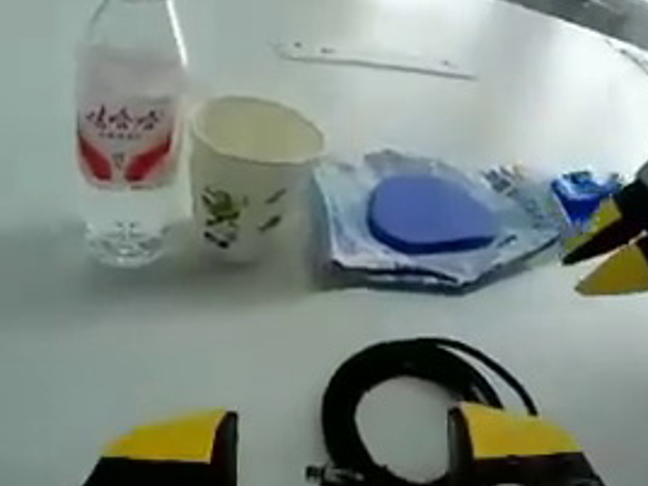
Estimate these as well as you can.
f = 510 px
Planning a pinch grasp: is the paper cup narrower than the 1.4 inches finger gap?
No

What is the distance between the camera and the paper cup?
9.7 inches

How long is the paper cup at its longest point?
3.6 inches

